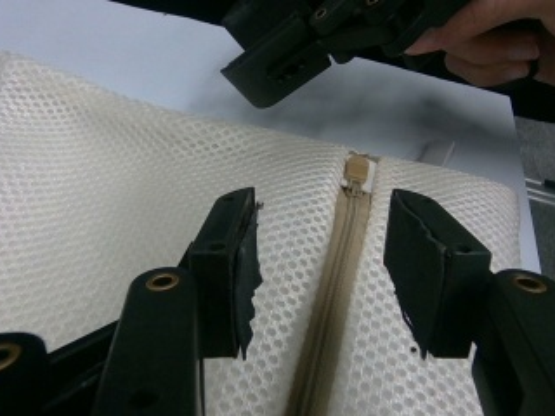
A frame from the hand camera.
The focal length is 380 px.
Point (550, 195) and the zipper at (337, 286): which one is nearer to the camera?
The zipper at (337, 286)
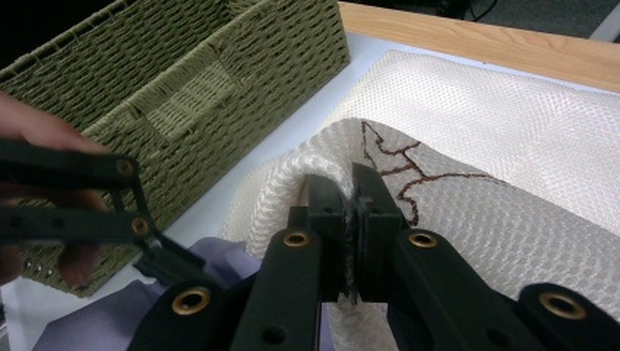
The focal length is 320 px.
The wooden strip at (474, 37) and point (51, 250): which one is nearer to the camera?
Point (51, 250)
